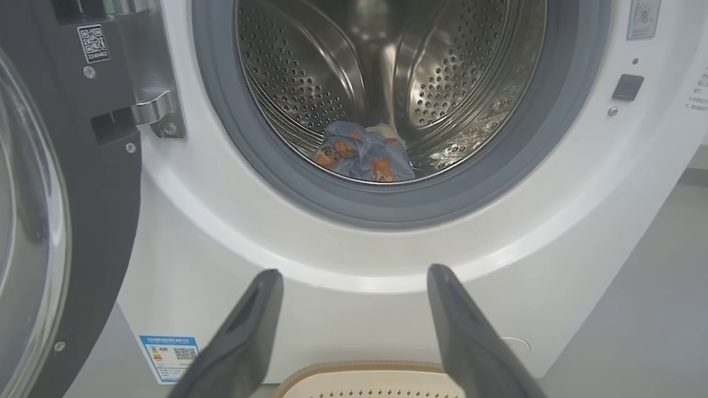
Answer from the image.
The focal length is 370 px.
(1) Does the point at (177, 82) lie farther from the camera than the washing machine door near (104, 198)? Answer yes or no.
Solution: yes
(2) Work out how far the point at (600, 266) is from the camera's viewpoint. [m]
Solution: 0.432
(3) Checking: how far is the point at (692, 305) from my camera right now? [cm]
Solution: 75.5
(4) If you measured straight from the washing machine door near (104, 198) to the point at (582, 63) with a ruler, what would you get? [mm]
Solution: 398
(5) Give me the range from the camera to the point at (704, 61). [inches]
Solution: 11.8
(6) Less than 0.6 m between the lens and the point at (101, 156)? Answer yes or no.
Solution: yes
